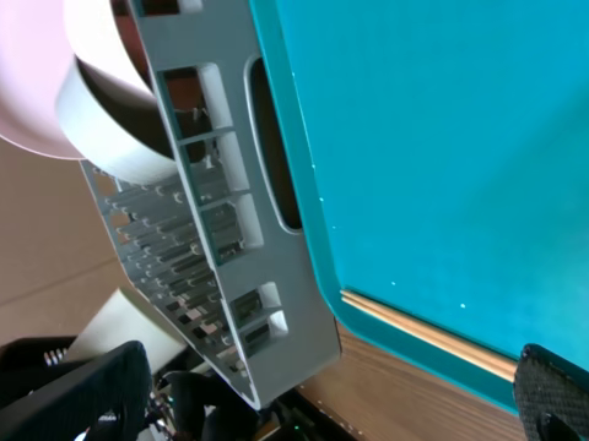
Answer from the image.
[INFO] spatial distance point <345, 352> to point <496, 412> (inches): 6.8
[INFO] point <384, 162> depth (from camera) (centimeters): 27.2
